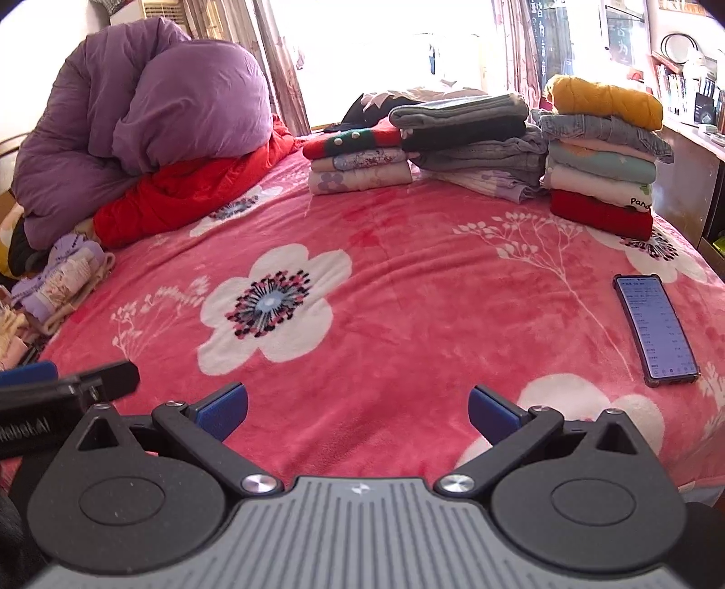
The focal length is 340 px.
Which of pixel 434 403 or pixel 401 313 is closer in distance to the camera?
pixel 434 403

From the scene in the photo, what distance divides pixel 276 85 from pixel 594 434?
2.402 m

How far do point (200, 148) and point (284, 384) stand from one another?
634mm

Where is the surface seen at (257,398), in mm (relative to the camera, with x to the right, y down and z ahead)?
(-103, 95, 327)

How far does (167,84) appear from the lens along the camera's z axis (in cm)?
56.1

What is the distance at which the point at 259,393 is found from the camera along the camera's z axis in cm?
33.0

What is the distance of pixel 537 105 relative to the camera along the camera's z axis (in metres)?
1.721

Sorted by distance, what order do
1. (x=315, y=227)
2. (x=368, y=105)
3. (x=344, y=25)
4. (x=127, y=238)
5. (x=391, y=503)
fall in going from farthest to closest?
(x=344, y=25), (x=368, y=105), (x=127, y=238), (x=315, y=227), (x=391, y=503)

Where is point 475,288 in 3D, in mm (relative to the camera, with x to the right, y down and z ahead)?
(139, -20, 383)

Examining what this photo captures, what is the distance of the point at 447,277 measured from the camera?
40.5cm

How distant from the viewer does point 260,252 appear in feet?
1.717

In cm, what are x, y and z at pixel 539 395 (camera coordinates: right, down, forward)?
(16.4, 8.1, 26.6)

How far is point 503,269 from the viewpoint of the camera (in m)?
0.398

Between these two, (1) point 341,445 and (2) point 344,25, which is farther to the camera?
(2) point 344,25

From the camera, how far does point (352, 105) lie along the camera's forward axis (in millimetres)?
1175

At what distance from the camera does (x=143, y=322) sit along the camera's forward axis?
1.494ft

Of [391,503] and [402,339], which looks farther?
[402,339]

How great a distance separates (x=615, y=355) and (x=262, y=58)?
232.2 centimetres

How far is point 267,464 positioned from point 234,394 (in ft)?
0.619

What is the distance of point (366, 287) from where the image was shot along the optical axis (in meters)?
0.418

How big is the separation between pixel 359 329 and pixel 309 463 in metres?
0.158

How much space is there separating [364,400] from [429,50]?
3594 millimetres

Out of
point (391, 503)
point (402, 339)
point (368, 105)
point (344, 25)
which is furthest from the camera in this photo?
point (344, 25)
